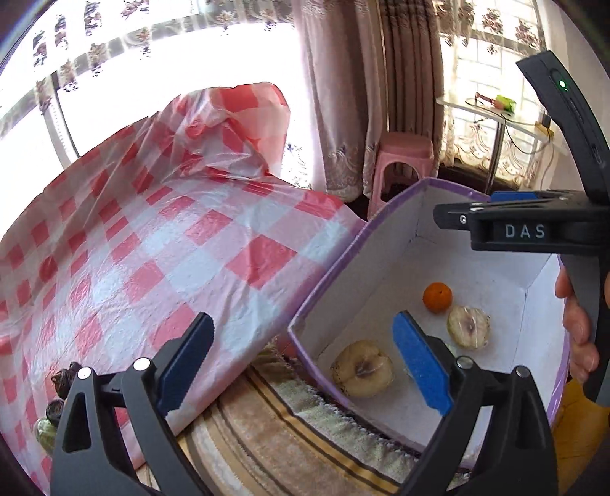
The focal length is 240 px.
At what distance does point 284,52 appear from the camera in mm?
734

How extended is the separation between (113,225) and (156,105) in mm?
432

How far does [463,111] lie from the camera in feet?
3.70

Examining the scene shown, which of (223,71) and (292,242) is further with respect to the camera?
(223,71)

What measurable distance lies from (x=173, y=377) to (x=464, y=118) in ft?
6.11

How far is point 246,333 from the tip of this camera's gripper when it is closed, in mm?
76

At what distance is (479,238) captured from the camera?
0.09 metres

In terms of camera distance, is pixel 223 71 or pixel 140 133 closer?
pixel 140 133

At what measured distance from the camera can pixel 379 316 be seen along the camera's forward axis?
11.39 inches

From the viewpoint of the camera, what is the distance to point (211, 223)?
11.80 inches

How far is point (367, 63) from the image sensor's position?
0.70 m

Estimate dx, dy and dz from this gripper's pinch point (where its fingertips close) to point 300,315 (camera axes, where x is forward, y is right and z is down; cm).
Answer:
(4.7, -0.2, 1.5)

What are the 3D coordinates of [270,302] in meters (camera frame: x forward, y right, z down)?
(0.199, -0.029, 0.044)

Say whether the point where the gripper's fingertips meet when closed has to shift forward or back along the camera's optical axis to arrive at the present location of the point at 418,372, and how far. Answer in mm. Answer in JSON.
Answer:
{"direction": "back", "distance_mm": 53}

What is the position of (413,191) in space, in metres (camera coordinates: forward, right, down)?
(0.293, 0.153, -0.083)

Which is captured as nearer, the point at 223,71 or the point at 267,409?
the point at 267,409

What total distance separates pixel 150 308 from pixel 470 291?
0.42 m

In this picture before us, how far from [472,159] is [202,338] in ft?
6.31

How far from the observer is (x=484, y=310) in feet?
0.84

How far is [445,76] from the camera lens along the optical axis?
903 mm

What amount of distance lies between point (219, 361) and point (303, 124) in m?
1.09

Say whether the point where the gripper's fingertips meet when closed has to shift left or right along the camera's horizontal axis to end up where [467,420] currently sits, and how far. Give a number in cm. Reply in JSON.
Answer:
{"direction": "right", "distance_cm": 4.6}

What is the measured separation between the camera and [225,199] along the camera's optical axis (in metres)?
0.34

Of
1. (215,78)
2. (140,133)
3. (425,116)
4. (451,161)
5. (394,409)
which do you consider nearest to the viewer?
(394,409)

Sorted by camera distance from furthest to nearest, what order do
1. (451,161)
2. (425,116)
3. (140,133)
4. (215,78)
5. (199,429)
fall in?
(451,161) → (425,116) → (215,78) → (140,133) → (199,429)

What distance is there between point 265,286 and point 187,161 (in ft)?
1.20

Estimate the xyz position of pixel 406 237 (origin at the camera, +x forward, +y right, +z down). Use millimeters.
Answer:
(350, 165, -22)
